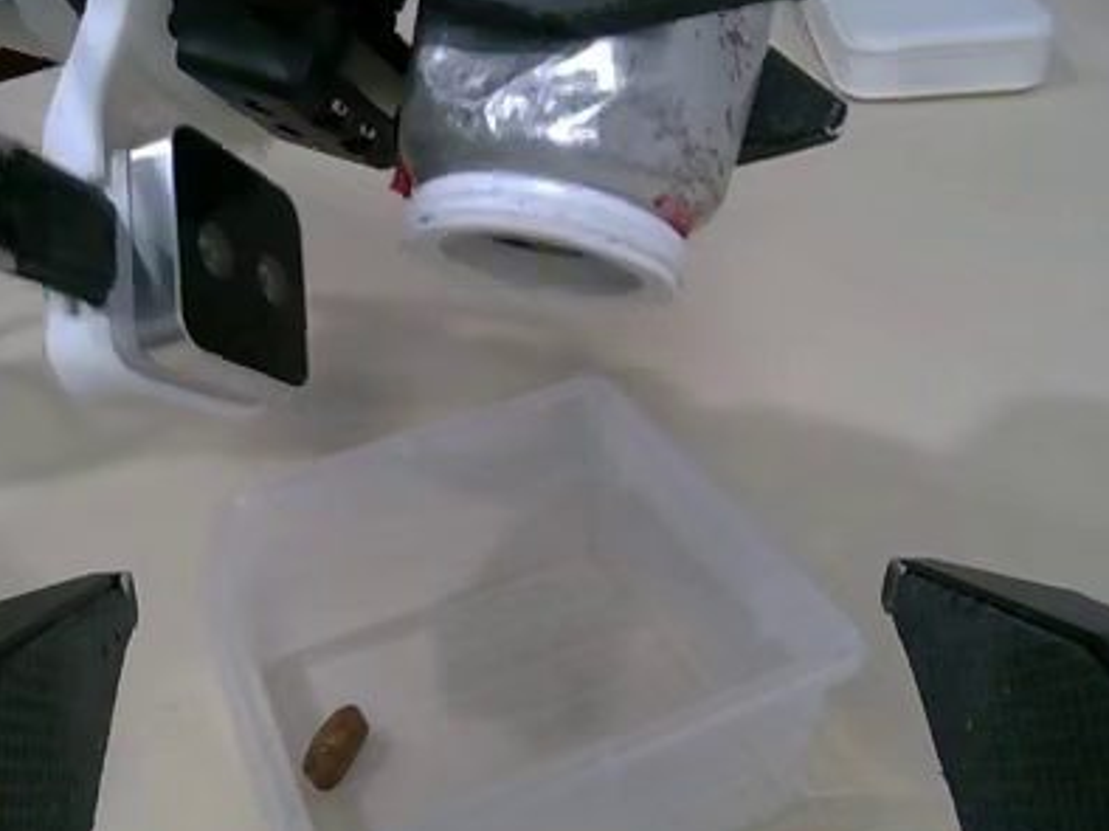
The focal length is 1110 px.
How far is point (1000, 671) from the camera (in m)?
0.085
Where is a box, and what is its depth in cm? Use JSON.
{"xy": [730, 573], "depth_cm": 24.9}
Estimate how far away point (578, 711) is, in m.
0.257
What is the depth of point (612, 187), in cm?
13.9
